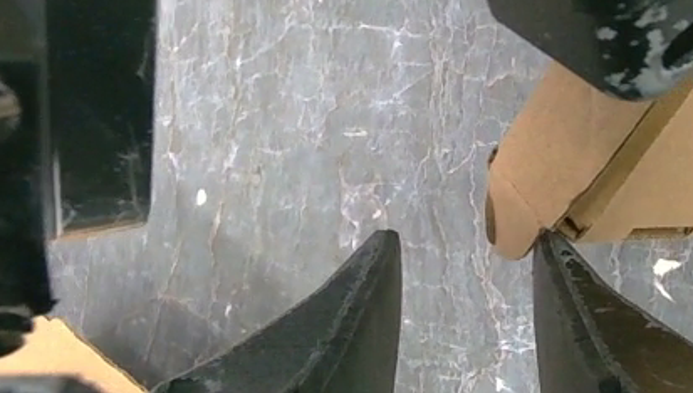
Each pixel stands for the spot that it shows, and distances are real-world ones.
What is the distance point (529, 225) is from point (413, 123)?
5.34 inches

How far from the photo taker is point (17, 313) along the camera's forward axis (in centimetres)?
6.9

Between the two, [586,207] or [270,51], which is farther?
[270,51]

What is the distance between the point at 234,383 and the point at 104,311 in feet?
1.173

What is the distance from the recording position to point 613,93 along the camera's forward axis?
6.3 cm

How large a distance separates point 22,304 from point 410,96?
21.0 centimetres

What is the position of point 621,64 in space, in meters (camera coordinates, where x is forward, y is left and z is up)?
(0.059, -0.024, 0.011)

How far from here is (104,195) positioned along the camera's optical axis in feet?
0.229

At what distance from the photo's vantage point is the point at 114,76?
0.064 m

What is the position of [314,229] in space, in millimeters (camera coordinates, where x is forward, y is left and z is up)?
(302, 11, -13)

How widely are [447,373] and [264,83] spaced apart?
15.2cm

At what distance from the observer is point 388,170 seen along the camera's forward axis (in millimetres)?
274

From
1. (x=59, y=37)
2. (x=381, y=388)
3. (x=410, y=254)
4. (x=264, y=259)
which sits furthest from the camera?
(x=264, y=259)

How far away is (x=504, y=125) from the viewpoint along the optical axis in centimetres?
23.8

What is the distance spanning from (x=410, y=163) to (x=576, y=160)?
0.141 m

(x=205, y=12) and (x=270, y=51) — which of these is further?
(x=205, y=12)

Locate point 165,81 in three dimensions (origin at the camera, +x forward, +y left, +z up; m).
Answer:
(0.384, 0.089, 0.058)

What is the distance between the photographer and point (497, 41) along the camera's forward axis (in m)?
0.241

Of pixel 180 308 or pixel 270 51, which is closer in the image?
pixel 270 51

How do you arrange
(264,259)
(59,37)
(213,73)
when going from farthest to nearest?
1. (213,73)
2. (264,259)
3. (59,37)

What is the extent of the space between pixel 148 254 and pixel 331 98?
0.145 meters

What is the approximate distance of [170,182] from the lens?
0.377 m

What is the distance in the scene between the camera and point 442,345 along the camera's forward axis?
255 millimetres
